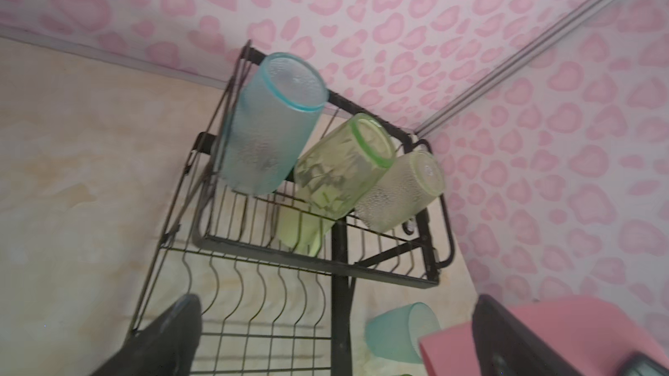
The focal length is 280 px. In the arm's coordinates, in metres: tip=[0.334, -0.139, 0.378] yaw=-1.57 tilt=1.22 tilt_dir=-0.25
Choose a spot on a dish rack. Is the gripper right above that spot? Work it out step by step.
Dish rack: at (234, 245)
Where the gripper would land: (150, 369)
Gap right in the image ~ -0.004 m
Gap up in the image ~ 0.057 m
Image right, in the arm's axes = (cos(yaw), sin(yaw)) = (cos(-1.57), sin(-1.57)) = (0.001, -1.000)
Image up, in the arm's axes = (-sin(yaw), cos(yaw)) = (1.000, 0.001)
Move = gap right * image right + gap up * image up = -0.004 * (0.001, -1.000) + 0.057 * (1.000, 0.001) = (0.057, 0.004) m
Goal = tip + move = (0.334, -0.139) + (0.057, 0.004) = (0.391, -0.135) m
Length of the move = sqrt(0.057**2 + 0.004**2) = 0.057 m
Lined up (within 0.02 m)? 0.057 >= 0.02, so no
